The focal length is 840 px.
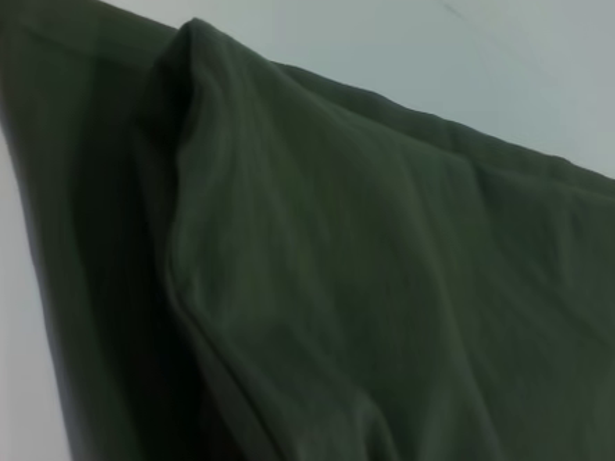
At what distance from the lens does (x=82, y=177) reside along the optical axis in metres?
0.224

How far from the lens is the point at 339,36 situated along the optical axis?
0.379m

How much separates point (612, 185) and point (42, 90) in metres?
0.430

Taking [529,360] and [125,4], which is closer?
[125,4]

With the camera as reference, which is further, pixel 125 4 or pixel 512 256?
pixel 512 256

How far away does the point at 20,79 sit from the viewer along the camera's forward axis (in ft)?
0.730

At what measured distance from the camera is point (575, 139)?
0.565 m

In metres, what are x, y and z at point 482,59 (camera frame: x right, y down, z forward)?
(0.102, -0.100, 0.502)

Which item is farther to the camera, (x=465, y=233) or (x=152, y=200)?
(x=465, y=233)

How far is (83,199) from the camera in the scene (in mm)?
221

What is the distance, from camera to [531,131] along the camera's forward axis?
0.509 m

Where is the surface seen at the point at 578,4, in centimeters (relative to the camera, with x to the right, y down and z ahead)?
(22.5, -18.8, 72.5)

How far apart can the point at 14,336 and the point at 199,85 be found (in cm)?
8.2

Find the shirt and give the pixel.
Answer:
(425,327)

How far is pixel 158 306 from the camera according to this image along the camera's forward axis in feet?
0.735

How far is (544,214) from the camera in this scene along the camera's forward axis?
1.495 ft

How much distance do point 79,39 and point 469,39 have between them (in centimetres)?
30.7

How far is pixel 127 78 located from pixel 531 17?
0.427 metres
